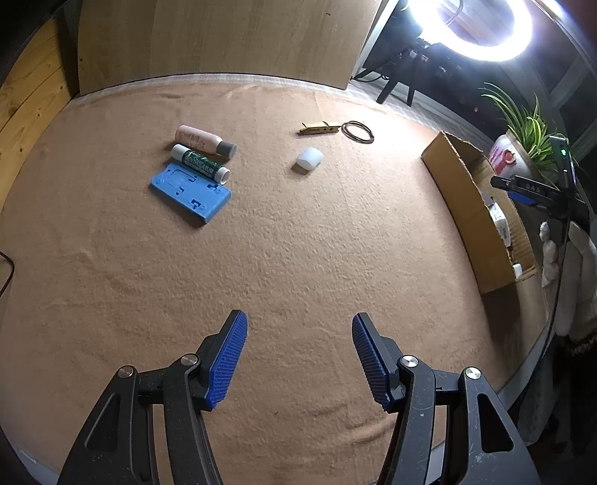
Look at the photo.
In the real scene, pixel (166, 216) and pixel (124, 252) are separated by 4.9 cm, point to point.
In the real scene, pixel (225, 438) and pixel (256, 362) are separated by 6.7 cm, point to point.
In the real scene, pixel (202, 282) and pixel (233, 354) are separated by 8.6 cm, point to point.
